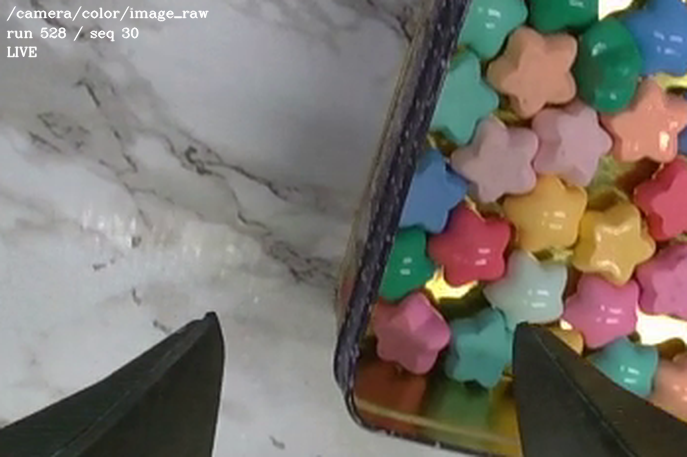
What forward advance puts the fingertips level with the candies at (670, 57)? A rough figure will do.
9 centimetres
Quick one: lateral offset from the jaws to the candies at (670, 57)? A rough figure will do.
right by 8 centimetres
